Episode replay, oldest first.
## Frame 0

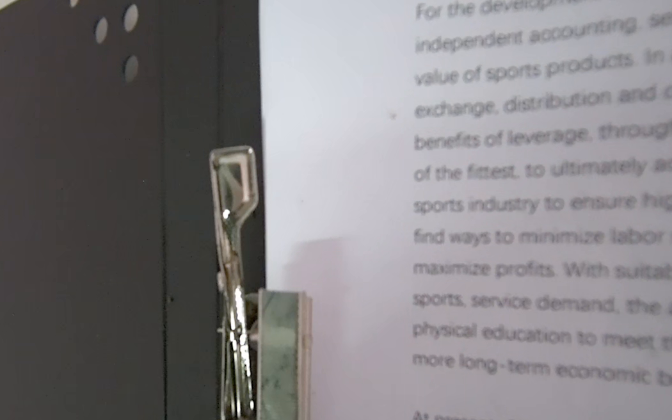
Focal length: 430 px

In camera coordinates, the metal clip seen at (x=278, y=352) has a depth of 9 centimeters.
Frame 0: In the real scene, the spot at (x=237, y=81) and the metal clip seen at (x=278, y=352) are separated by 7 centimeters, point to point.
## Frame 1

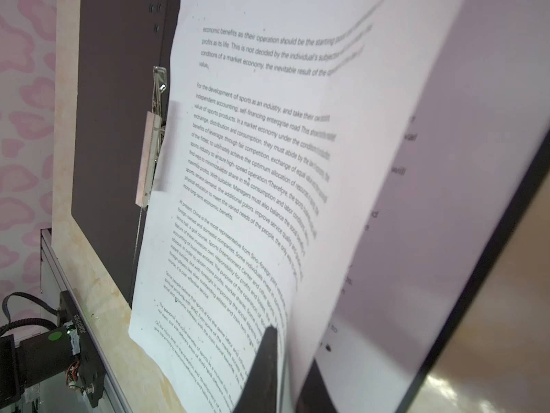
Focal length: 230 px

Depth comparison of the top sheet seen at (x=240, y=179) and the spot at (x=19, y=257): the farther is the spot at (x=19, y=257).
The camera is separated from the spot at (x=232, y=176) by 15 centimeters.
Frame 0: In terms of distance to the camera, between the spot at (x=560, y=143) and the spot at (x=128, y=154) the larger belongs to the spot at (x=128, y=154).
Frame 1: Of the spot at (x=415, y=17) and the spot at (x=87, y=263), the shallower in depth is the spot at (x=415, y=17).
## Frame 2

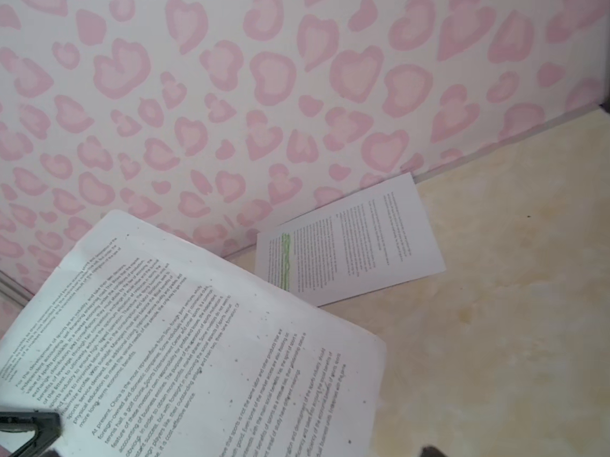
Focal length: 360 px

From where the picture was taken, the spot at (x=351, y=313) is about 52 centimeters away.
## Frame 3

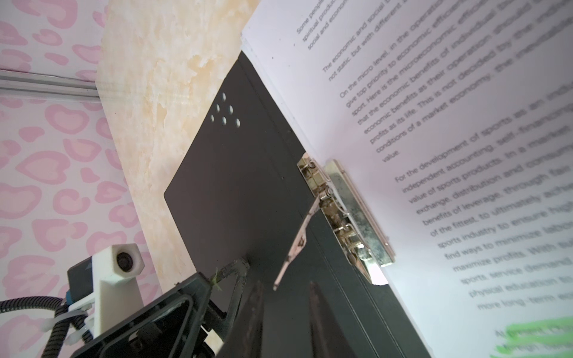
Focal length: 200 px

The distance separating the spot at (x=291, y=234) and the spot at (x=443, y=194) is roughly 11 centimeters.
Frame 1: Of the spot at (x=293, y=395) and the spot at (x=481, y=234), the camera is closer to the spot at (x=481, y=234).
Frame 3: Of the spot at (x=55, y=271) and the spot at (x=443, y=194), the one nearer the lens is the spot at (x=443, y=194).
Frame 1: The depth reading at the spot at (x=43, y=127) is 51 centimeters.
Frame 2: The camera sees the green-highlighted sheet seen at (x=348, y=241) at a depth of 61 centimeters.
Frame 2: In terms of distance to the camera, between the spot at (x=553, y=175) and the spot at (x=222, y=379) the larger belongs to the spot at (x=553, y=175).
